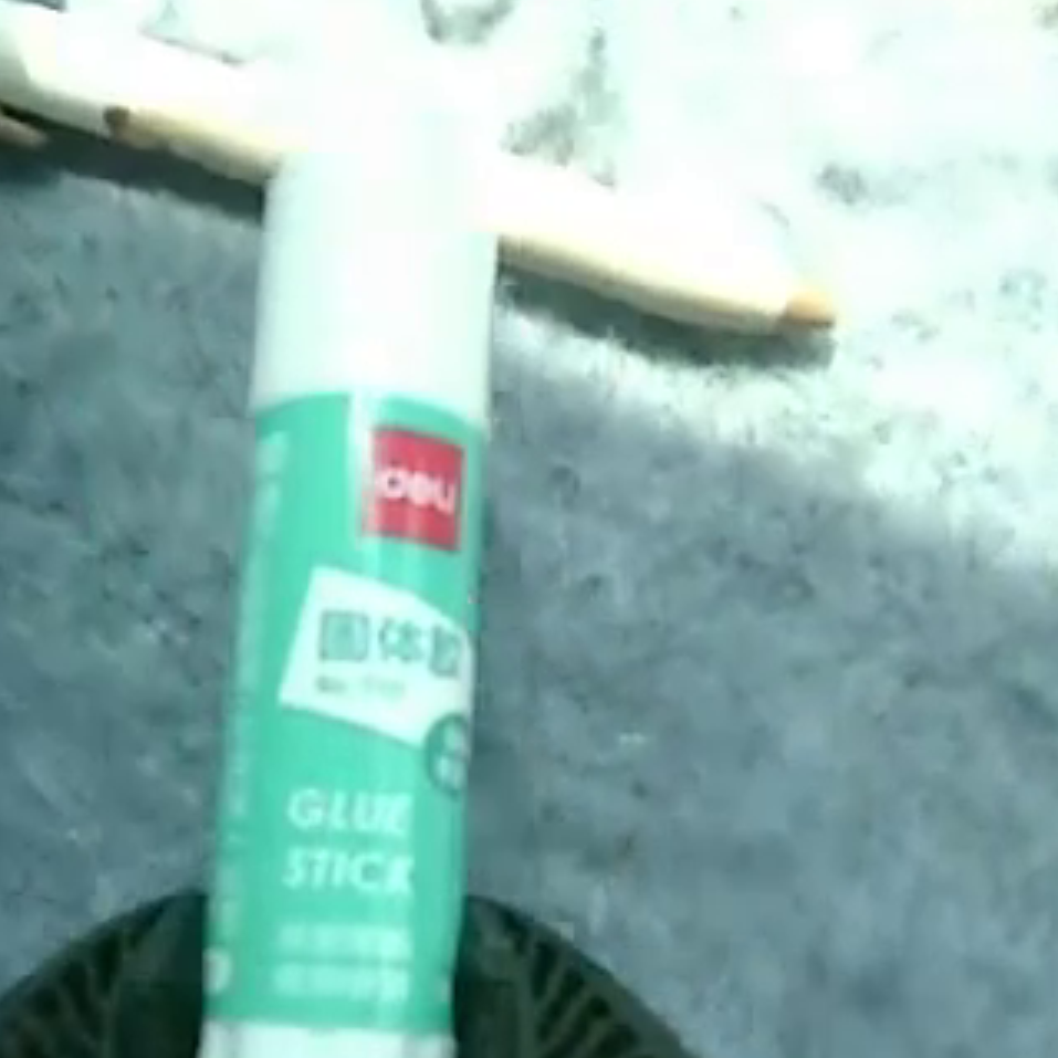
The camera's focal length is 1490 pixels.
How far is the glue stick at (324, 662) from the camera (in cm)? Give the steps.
Real span: about 2.0 cm
Edge pixels: (237, 658), (475, 670)
Span in the image = sqrt((475 - 237)^2 + (670 - 658)^2) = 238 px
Distance = focal length * real span / span in the image = 1490 * 2.0 / 238 = 12.5 cm
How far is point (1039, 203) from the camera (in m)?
0.163
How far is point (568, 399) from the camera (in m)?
0.162
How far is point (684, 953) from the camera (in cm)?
15.5
